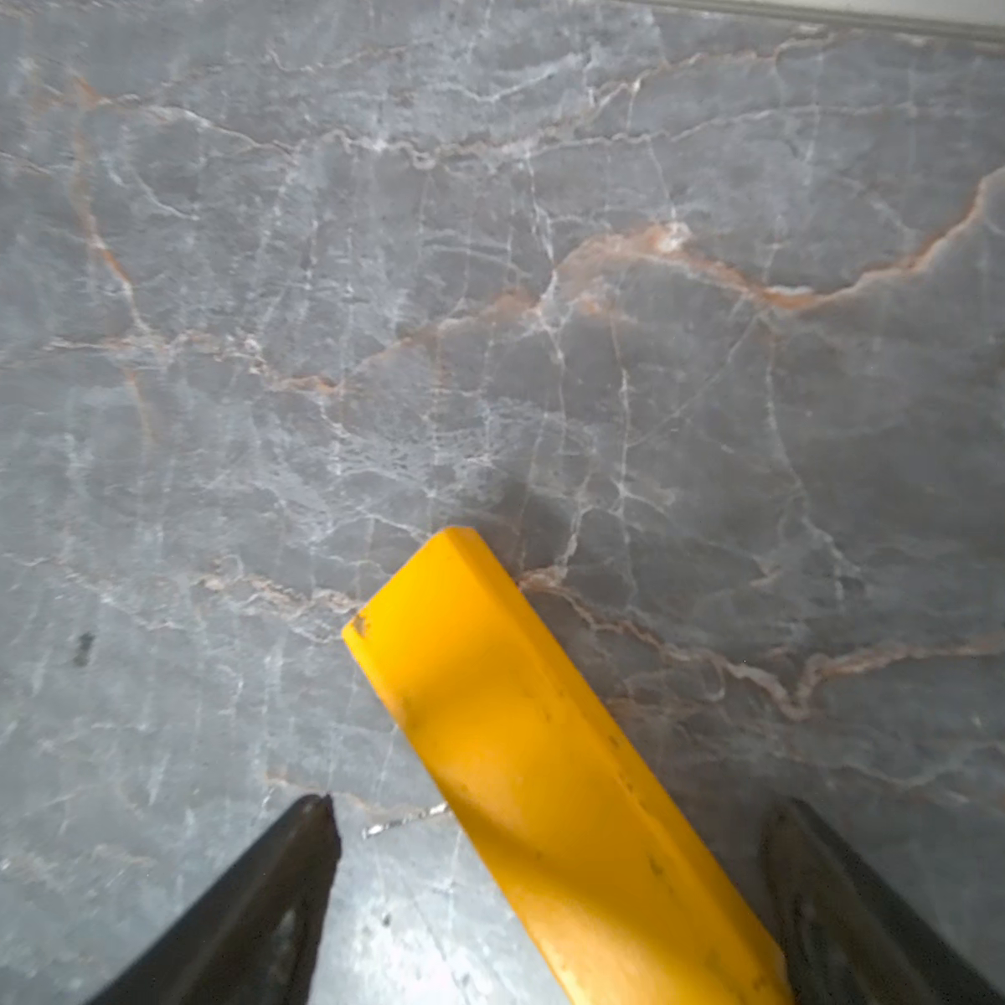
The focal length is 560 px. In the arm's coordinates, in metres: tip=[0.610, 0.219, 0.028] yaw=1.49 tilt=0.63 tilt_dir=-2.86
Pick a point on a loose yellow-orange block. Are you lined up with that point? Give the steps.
Loose yellow-orange block: pixel (549, 785)
Spot straight below the gripper: (562, 823)
Error right in the picture ≈ 0.000 m
Error up in the picture ≈ 0.009 m
Picture right, in the arm's axes = (cos(yaw), sin(yaw)) = (cos(1.49), sin(1.49)) = (0.081, 0.997)
Picture up, in the arm's axes = (-sin(yaw), cos(yaw)) = (-0.997, 0.081)
Move = error right × picture right + error up × picture up = 0.000 × (0.081, 0.997) + 0.009 × (-0.997, 0.081) = (-0.009, 0.001) m
Goal = tip + move = (0.610, 0.219) + (-0.009, 0.001) = (0.601, 0.220) m
Distance to move = √((-0.009)² + 0.001²) = 0.009 m
Lined up (within 0.02 m)? 0.009 < 0.02, so yes
